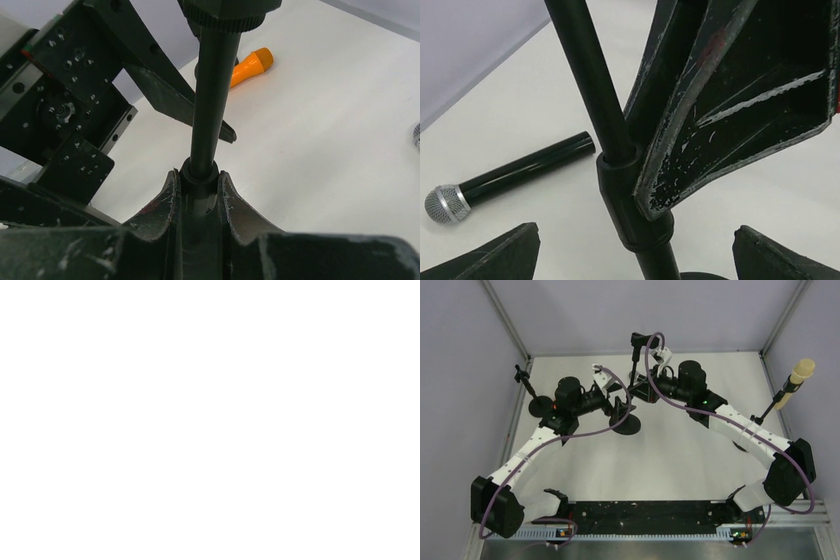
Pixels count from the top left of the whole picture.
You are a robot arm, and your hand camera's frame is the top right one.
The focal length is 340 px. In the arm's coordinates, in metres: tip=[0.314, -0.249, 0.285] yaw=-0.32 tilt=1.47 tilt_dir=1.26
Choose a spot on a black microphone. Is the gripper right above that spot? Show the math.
Black microphone: pixel (511, 177)
Spot straight below the gripper: (633, 234)
Gap right in the picture ≈ -0.172 m
Gap up in the picture ≈ 0.195 m
Picture right, in the arm's axes = (cos(yaw), sin(yaw)) = (cos(-0.32), sin(-0.32)) = (0.949, -0.315)
Picture up, in the arm's axes = (-sin(yaw), cos(yaw)) = (0.315, 0.949)
Move = gap right * picture right + gap up * picture up = -0.172 * (0.949, -0.315) + 0.195 * (0.315, 0.949) = (-0.102, 0.239) m
Target = tip + move = (0.314, -0.249) + (-0.102, 0.239) = (0.212, -0.010) m
Distance to move = sqrt((-0.102)^2 + 0.239^2) = 0.260 m
Lined up (within 0.02 m)? 0.260 >= 0.02, so no
